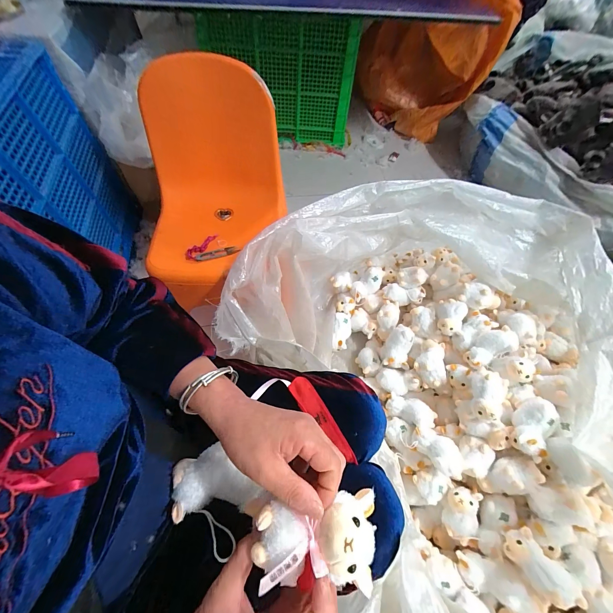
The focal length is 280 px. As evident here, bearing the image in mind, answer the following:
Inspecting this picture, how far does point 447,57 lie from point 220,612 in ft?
6.42

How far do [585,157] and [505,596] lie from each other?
1.40 metres

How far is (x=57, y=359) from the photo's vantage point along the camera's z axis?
0.739 ft

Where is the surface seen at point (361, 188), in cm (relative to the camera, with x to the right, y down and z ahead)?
(13.4, -28.9, 67.7)

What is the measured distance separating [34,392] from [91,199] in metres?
0.83

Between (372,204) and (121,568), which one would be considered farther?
(372,204)

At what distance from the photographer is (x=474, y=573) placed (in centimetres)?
53.9

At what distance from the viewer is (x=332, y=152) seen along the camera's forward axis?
133.9 cm

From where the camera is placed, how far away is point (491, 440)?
60.7cm

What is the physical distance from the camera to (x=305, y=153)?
1.34 metres

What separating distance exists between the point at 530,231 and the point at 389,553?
0.83 meters

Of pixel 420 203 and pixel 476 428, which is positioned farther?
pixel 420 203

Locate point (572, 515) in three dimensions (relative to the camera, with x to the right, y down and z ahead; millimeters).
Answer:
(496, 390, 517)

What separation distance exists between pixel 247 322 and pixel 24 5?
102.9 centimetres

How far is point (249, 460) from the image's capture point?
0.24 m

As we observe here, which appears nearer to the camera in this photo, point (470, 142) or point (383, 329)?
point (383, 329)

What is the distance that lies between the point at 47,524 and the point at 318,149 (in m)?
1.50

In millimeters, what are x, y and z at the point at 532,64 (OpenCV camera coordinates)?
(1150, -1231, 1406)

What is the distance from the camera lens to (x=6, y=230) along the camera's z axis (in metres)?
0.21

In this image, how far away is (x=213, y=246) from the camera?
2.221 feet

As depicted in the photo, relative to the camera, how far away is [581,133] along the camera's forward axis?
1.06m

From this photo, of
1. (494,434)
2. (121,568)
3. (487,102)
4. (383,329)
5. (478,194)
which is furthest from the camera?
(487,102)

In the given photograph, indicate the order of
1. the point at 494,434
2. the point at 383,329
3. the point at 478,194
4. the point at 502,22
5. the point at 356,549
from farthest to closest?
the point at 502,22 > the point at 383,329 > the point at 478,194 > the point at 494,434 > the point at 356,549
